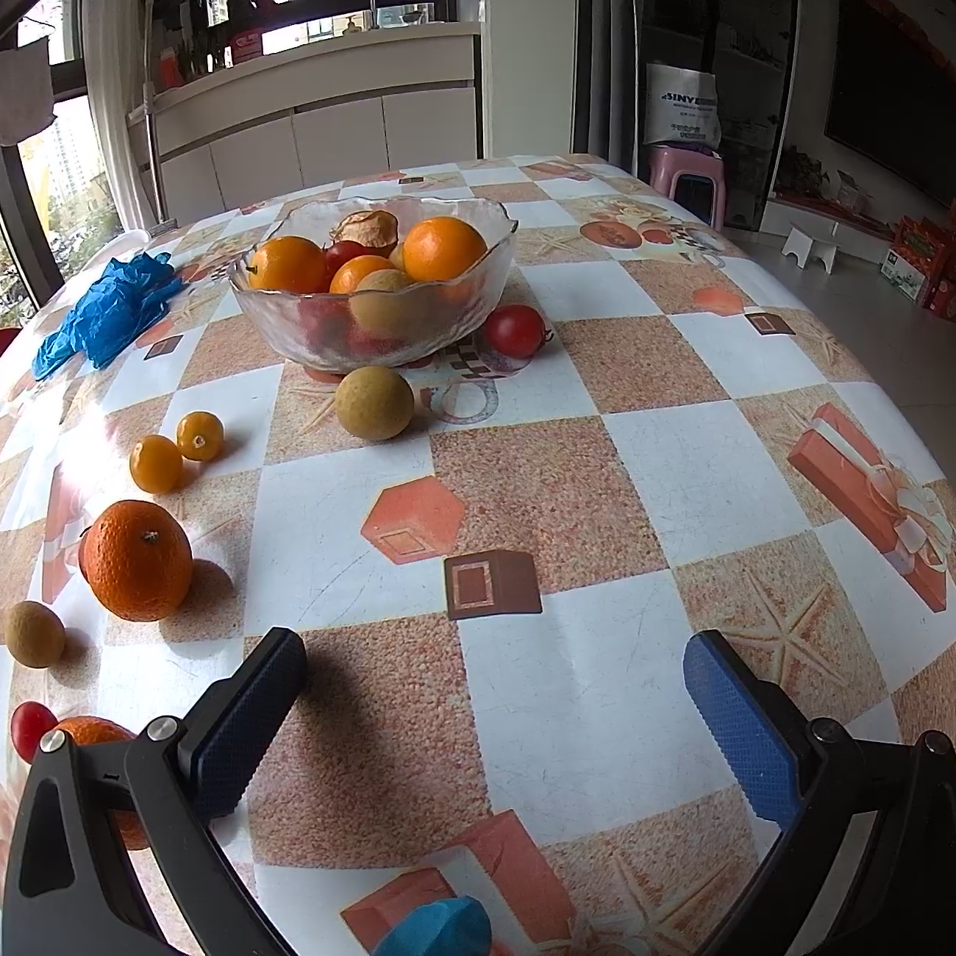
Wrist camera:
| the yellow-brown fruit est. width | 0.026 m |
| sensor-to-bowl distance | 0.134 m |
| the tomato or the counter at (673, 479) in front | the counter |
